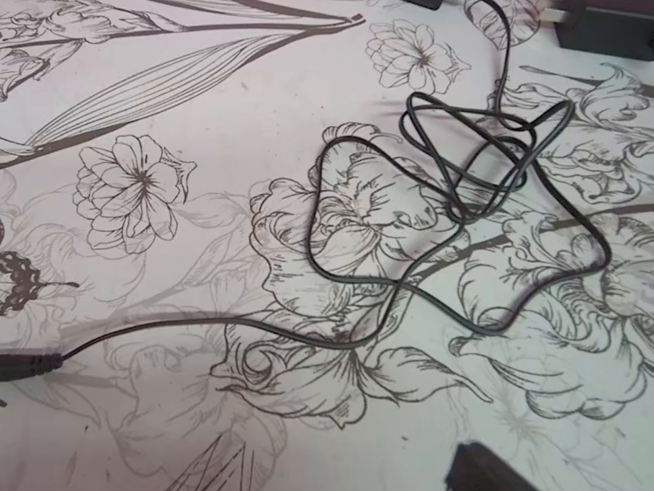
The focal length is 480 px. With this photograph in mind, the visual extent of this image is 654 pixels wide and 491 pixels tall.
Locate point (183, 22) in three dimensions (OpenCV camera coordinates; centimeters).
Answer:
(-8.7, -12.6, 27.3)

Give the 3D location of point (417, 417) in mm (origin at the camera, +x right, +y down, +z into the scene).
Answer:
(27, 52, 178)

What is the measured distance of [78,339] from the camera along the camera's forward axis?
16.3 cm

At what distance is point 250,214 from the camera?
20.8 centimetres

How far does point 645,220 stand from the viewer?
24.7 cm

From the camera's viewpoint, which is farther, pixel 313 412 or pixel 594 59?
pixel 594 59

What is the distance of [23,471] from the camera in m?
0.139

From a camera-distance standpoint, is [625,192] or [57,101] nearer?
[57,101]

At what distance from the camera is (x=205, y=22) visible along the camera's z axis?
10.86 inches

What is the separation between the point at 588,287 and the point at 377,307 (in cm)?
8.5

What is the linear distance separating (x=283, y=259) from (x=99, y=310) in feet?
0.243

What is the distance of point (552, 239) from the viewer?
0.759ft

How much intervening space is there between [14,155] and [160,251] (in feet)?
0.288

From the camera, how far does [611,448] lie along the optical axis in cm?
18.7

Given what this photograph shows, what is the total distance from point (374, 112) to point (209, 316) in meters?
0.136

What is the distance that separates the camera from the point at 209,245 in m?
0.195

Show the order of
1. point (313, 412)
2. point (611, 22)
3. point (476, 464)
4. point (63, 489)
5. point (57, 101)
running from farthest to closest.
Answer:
point (611, 22) → point (57, 101) → point (313, 412) → point (63, 489) → point (476, 464)

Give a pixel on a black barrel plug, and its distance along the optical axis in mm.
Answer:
(9, 369), 147 mm
